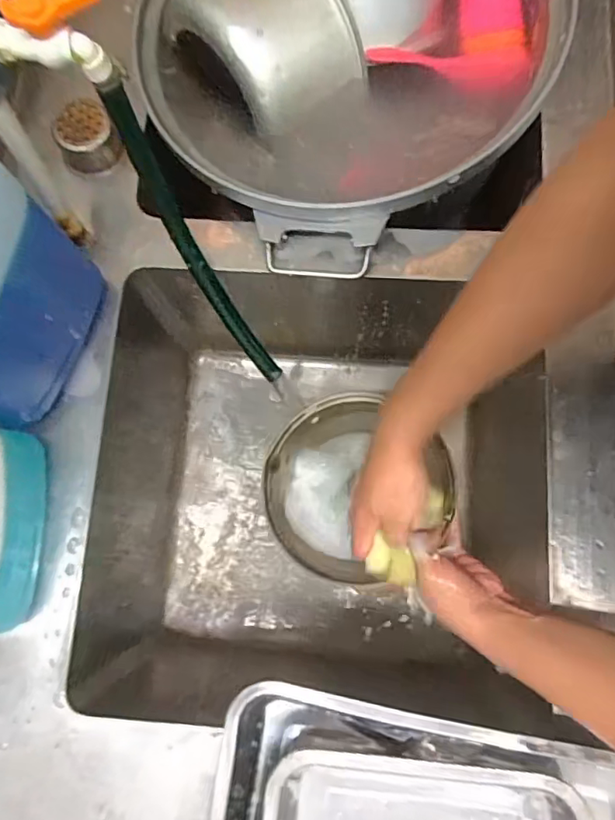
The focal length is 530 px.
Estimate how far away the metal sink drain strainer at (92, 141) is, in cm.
58.5
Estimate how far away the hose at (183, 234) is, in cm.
53.0
